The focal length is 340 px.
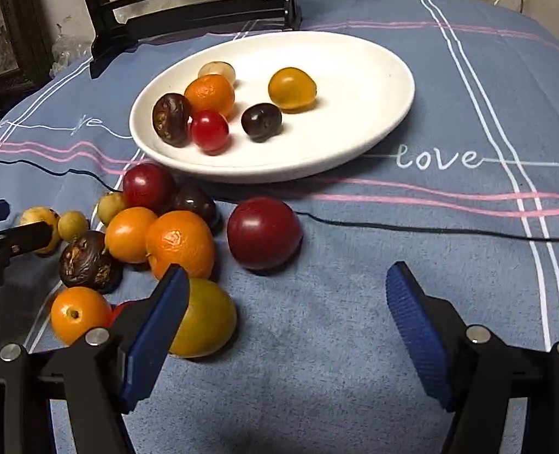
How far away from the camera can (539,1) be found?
2.152 ft

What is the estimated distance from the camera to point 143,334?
0.08 m

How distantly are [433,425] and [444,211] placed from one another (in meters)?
0.12

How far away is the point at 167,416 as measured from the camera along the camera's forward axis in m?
0.14

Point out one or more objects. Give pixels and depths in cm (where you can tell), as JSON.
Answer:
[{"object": "dark wooden stand", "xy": [185, 5]}, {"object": "glossy white oval dish", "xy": [349, 87], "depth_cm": 29.3}, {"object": "smooth yellow-green fruit", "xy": [207, 317], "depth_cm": 14.4}]

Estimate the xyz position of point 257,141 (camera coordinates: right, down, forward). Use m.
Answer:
(-0.018, -0.068, 0.261)

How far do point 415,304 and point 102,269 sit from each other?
17.6 centimetres

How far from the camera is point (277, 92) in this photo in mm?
266

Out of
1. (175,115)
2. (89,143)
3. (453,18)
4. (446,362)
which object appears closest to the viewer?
(446,362)

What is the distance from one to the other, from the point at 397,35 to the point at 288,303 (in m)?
0.37

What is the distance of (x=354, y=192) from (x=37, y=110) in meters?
0.49

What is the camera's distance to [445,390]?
66 millimetres

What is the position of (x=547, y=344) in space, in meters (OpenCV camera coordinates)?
(0.137, 0.067, 0.125)

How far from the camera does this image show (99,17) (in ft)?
1.45

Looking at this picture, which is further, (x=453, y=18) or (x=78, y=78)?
(x=78, y=78)

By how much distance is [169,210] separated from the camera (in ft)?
0.70

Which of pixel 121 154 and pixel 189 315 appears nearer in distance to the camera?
pixel 189 315

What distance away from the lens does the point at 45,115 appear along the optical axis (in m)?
0.39
